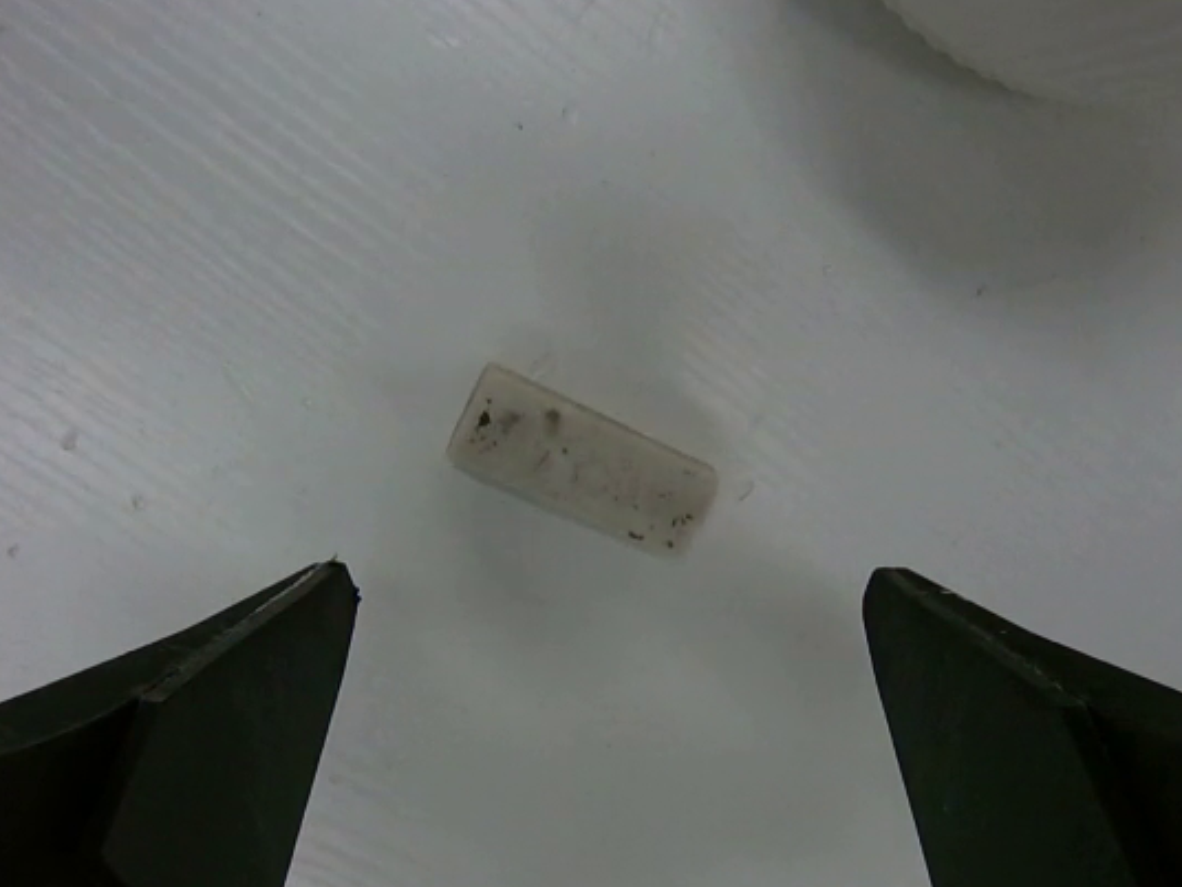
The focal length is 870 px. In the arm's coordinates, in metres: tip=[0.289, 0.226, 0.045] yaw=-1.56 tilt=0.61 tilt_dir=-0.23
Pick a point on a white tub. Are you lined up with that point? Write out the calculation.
White tub: at (1075, 16)
Where the gripper would land if it went straight down: (579, 520)
Gap right in the picture ≈ 0.066 m
Gap up in the picture ≈ 0.087 m
Picture right, in the arm's axes = (cos(yaw), sin(yaw)) = (cos(-1.56), sin(-1.56)) = (0.011, -1.000)
Picture up, in the arm's axes = (-sin(yaw), cos(yaw)) = (1.000, 0.011)
Move = gap right × picture right + gap up × picture up = 0.066 × (0.011, -1.000) + 0.087 × (1.000, 0.011) = (0.088, -0.065) m
Goal = tip + move = (0.289, 0.226) + (0.088, -0.065) = (0.377, 0.161) m
Distance to move = √(0.088² + (-0.065)²) = 0.109 m
Lined up (within 0.02 m)? 0.109 ≥ 0.02, so no
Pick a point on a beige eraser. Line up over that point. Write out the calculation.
Beige eraser: at (583, 457)
Where the gripper would land if it went straight down: (579, 520)
Gap right in the picture ≈ 0.001 m
Gap up in the picture ≈ 0.013 m
Picture right, in the arm's axes = (cos(yaw), sin(yaw)) = (cos(-1.56), sin(-1.56)) = (0.011, -1.000)
Picture up, in the arm's axes = (-sin(yaw), cos(yaw)) = (1.000, 0.011)
Move = gap right × picture right + gap up × picture up = 0.001 × (0.011, -1.000) + 0.013 × (1.000, 0.011) = (0.013, -0.001) m
Goal = tip + move = (0.289, 0.226) + (0.013, -0.001) = (0.302, 0.225) m
Distance to move = √(0.013² + (-0.001)²) = 0.013 m
Lined up before moving (within 0.02 m)? 0.013 < 0.02, so yes
